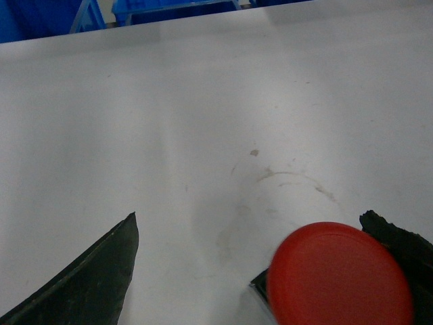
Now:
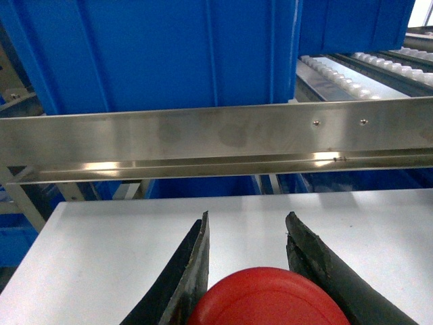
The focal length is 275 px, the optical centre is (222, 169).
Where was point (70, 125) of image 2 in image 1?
out of view
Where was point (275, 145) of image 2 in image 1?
out of view
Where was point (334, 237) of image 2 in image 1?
[264, 67]
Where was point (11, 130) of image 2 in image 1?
out of view
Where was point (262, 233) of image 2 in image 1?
[144, 74]
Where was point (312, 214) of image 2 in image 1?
[231, 39]
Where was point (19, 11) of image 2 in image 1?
out of view
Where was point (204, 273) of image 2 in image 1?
on the gripper
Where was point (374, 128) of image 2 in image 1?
out of view
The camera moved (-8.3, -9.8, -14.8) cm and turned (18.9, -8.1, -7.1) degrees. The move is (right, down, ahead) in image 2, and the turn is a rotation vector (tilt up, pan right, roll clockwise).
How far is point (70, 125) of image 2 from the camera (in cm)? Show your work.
In image 1: out of view, so can't triangulate
Depth by eye ≈ 35.2 cm
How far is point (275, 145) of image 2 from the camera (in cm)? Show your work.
In image 1: out of view, so can't triangulate
Depth by eye ≈ 34.9 cm
